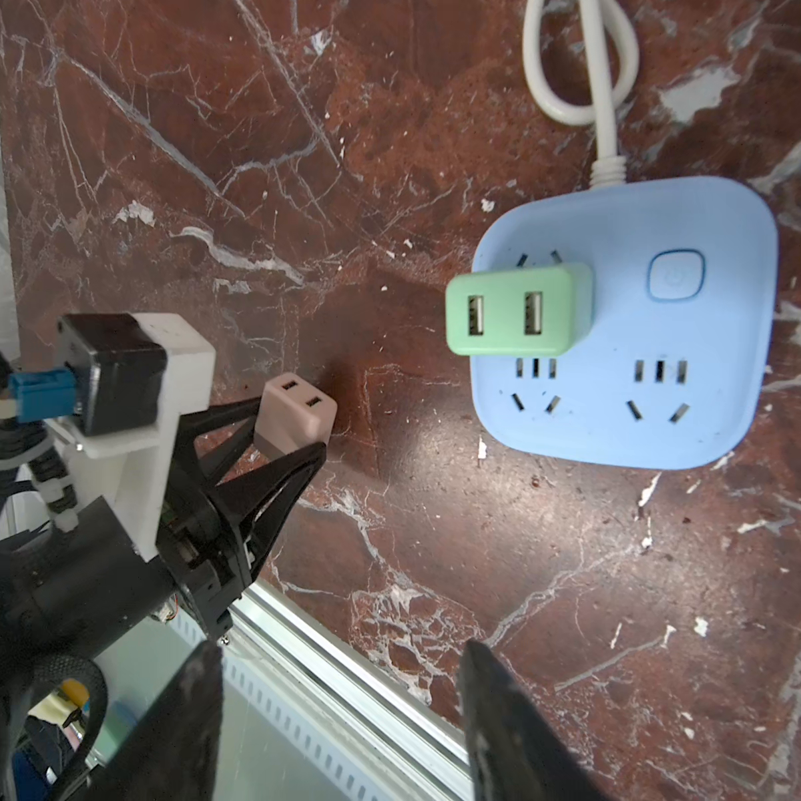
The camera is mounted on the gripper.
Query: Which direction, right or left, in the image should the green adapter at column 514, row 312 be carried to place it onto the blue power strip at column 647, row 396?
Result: Right
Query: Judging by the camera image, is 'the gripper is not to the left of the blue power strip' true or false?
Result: False
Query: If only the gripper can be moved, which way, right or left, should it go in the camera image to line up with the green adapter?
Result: Right
